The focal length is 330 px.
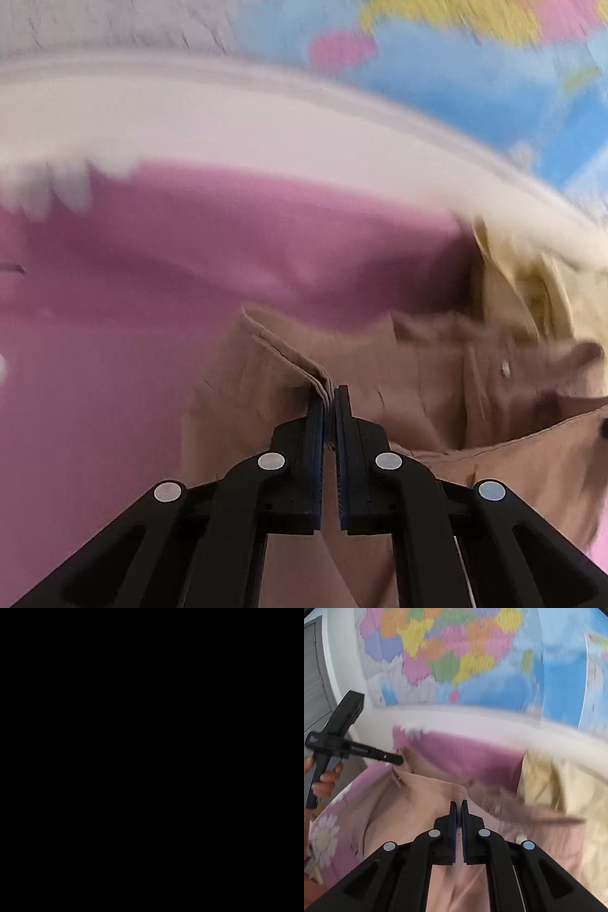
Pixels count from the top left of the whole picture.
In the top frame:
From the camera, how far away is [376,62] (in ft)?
0.623

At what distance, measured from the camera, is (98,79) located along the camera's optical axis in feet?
0.539

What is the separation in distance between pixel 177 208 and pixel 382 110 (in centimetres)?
18.1

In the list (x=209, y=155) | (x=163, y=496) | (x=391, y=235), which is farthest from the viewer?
(x=391, y=235)

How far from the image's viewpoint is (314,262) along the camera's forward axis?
0.310m

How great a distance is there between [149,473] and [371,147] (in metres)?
0.299

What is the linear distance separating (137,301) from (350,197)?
20.0 centimetres

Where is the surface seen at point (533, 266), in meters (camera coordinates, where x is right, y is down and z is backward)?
(0.240, -0.042, -0.288)

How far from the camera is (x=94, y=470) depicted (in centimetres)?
16.4

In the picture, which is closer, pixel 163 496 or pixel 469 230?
pixel 163 496

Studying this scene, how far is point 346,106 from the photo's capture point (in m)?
0.224

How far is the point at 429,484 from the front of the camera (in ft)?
0.208

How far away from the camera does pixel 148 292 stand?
0.849ft

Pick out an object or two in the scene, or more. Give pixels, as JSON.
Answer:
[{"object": "tan garment", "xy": [380, 375]}]

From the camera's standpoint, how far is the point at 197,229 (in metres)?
0.263

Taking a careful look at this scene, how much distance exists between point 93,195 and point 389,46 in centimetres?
25.2

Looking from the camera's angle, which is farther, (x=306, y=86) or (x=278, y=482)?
(x=306, y=86)

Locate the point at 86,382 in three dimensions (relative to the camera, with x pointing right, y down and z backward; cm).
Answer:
(-15.2, 5.3, -19.0)
